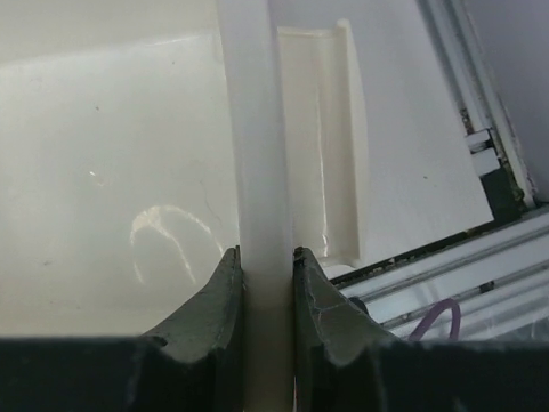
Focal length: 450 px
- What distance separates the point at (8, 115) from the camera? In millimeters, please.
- It's about 331 millimeters away.
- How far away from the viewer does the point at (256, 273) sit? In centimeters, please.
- It's roughly 11.1 centimeters from the lens.
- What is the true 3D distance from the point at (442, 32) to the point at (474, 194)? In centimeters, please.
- Looks like 15.3 centimeters.
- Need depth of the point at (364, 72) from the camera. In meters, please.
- Estimated at 0.400 meters.
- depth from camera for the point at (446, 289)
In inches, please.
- 15.7 inches.
